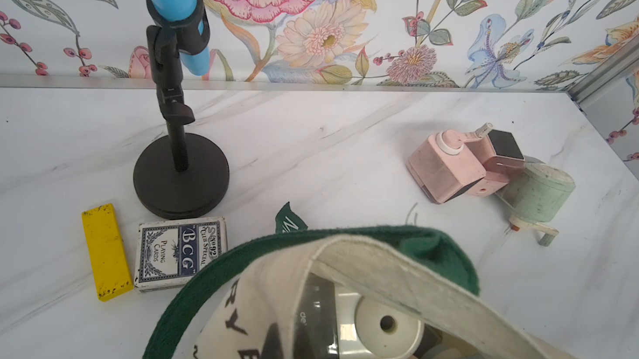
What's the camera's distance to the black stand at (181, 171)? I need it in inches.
That's 13.7 in.
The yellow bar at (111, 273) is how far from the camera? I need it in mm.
290 mm.
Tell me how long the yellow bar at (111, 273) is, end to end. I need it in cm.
I'd guess 9.1 cm.
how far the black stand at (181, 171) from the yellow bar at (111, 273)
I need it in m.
The distance is about 0.121 m.
